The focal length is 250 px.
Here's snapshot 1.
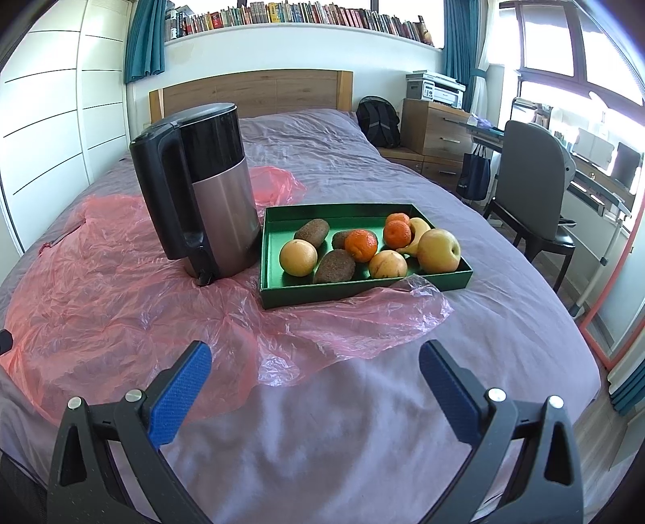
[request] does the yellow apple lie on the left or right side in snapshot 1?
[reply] right
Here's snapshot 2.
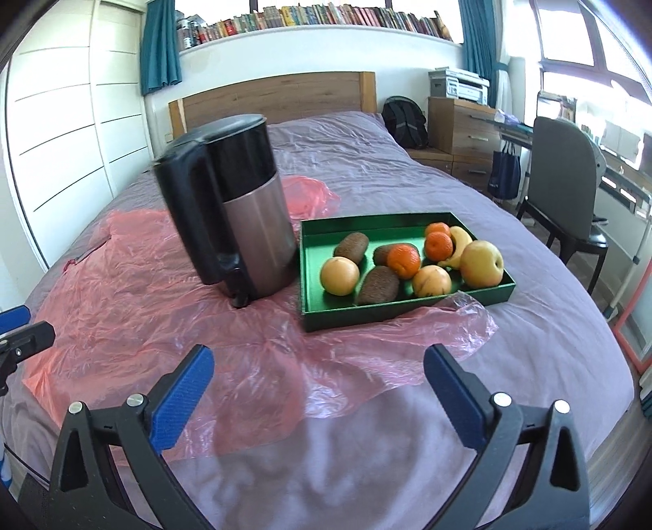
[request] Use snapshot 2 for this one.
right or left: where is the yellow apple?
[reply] right
